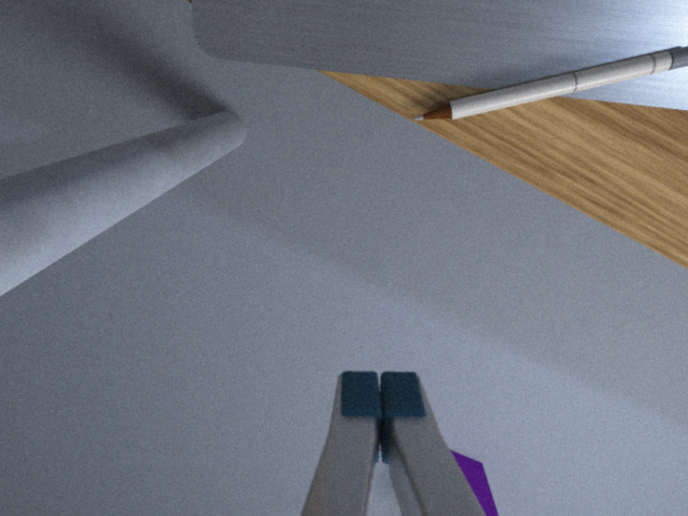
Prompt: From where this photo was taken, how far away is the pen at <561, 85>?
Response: 20.1 cm

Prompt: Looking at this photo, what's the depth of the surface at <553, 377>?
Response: 135.7 cm

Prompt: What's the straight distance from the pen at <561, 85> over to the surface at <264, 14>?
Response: 14.1 cm

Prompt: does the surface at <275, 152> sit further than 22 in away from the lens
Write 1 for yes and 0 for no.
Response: 1

